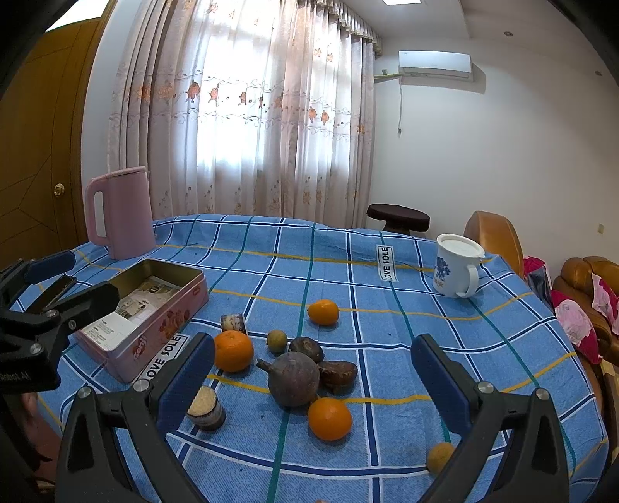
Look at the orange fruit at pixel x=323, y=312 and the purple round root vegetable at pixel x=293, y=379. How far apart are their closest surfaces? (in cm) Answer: around 10.5cm
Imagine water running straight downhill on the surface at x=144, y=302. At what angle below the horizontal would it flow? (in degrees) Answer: around 1°
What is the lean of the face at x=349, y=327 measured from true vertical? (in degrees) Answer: around 90°
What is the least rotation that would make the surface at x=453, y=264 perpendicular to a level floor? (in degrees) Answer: around 7°
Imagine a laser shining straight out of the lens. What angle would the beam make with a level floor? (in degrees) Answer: around 22°
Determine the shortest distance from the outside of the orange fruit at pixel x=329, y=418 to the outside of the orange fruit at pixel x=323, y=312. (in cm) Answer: around 13.3cm
